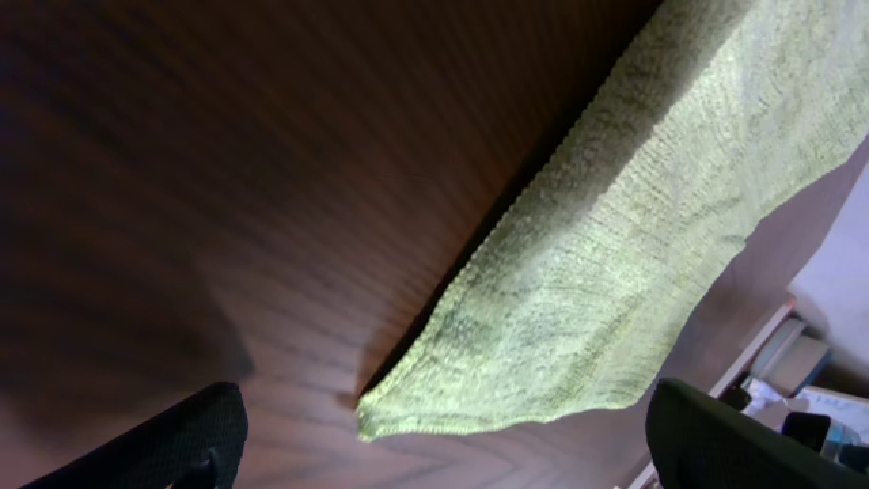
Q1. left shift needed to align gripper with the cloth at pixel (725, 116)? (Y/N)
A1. N

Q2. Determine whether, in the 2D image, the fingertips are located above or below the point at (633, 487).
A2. The fingertips appear above the point at (633, 487) in the 2D image.

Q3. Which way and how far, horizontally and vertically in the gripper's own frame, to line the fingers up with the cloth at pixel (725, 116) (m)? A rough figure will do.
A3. Move 0.12m to the right and 0.04m up.

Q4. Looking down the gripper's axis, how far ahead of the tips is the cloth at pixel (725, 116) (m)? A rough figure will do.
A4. 0.12m or so.

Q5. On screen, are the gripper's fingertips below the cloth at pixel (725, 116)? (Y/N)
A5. Y.

